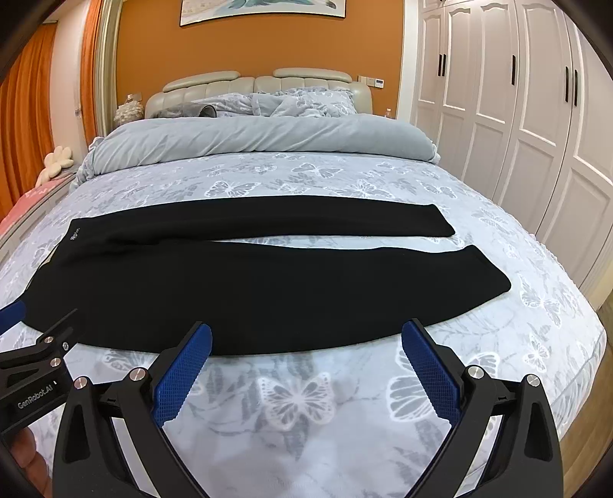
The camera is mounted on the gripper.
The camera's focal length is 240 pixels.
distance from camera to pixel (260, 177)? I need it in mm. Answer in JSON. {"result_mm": 625}
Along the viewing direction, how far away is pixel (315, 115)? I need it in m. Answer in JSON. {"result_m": 1.196}
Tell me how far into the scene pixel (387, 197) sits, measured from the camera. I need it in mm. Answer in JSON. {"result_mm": 553}
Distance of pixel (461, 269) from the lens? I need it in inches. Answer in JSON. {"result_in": 12.8}
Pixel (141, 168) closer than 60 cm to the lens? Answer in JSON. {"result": false}
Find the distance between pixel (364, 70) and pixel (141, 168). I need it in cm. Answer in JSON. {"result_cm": 199.7}
